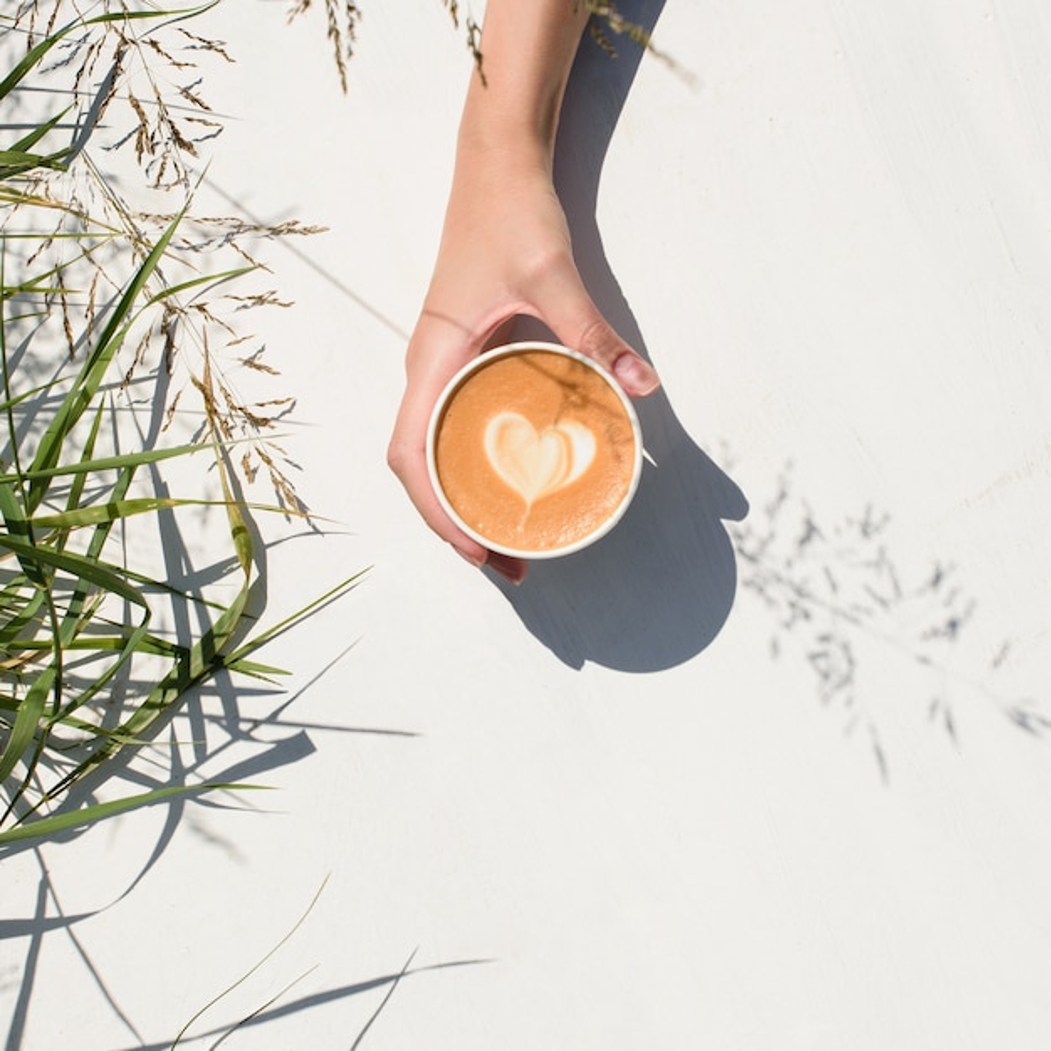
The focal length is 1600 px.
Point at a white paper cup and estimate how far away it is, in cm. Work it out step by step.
Position in the image: (477, 531)
Edge pixels: (459, 371), (608, 531)
Span in pixels = √((608 − 459)² + (531 − 371)²) = 219 px
Physical span ≈ 8.5 cm
Distance = focal length × physical span / span in pixels = 1600 × 8.5 / 219 = 62.1 cm
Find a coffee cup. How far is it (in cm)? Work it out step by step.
Position in the image: (534, 450)
Edge pixels: (462, 368), (606, 533)
Span in pixels = √((606 − 462)² + (533 − 368)²) = 219 px
Physical span ≈ 8.5 cm
Distance = focal length × physical span / span in pixels = 1600 × 8.5 / 219 = 62.1 cm
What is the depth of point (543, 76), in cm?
66.6
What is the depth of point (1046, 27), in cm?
68.2
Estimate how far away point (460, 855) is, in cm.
70.1
